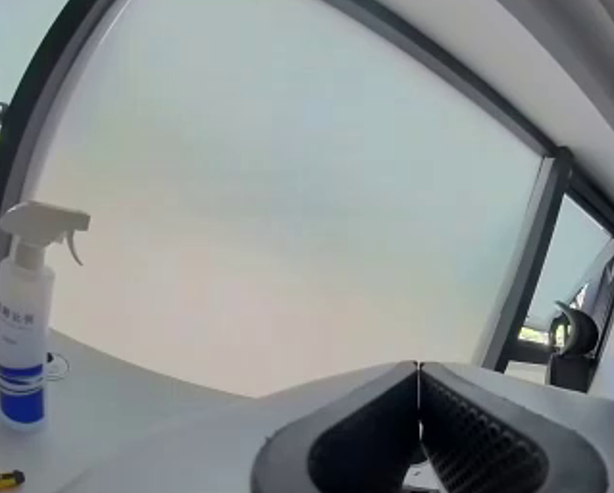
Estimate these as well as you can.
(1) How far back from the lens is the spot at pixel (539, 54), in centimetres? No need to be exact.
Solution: The spot at pixel (539, 54) appears at a camera distance of 51 cm.
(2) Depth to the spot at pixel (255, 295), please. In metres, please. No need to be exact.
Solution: The spot at pixel (255, 295) has a depth from the camera of 0.86 m.
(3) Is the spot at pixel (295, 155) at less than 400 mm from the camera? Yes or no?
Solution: no
